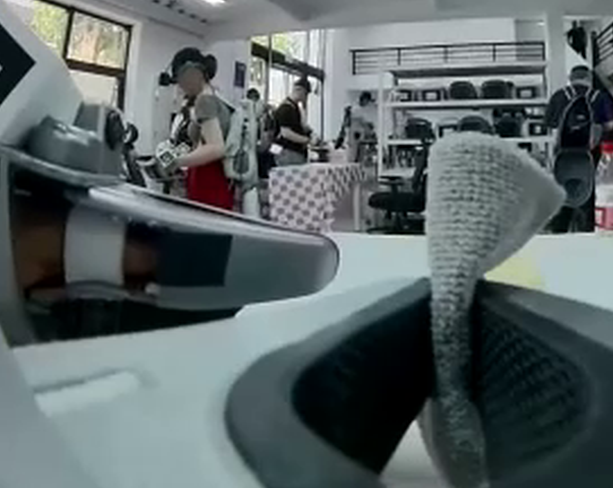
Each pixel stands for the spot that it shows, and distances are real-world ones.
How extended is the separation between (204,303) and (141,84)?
543.5 cm

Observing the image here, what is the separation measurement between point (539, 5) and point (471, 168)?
4.54 metres

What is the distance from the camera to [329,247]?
0.17 meters

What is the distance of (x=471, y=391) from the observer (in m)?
0.10

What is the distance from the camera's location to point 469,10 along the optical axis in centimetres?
313.4

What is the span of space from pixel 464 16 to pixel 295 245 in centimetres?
445.7

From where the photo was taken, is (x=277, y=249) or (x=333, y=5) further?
(x=333, y=5)

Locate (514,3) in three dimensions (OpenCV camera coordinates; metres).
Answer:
(2.332, -2.795, 2.816)

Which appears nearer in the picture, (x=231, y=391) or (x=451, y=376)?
(x=231, y=391)

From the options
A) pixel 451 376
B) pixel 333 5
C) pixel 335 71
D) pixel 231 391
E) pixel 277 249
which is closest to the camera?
pixel 231 391

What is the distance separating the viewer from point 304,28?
434.7 cm

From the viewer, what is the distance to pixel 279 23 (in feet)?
14.77

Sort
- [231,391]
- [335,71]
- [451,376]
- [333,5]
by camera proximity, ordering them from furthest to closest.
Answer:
[335,71], [333,5], [451,376], [231,391]

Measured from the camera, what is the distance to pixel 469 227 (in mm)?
88

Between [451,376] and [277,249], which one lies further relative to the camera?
[277,249]

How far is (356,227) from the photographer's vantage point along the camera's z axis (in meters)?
4.03

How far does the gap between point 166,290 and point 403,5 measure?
4621mm

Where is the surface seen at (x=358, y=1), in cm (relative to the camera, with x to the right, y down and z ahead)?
(45.6, -304.8, 366.9)

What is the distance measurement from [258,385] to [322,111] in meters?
5.48

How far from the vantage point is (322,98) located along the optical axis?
5122 millimetres

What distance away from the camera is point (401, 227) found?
11.364ft

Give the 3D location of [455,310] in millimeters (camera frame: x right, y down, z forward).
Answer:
(38, 20, 91)

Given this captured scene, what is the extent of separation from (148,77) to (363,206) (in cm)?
349.8
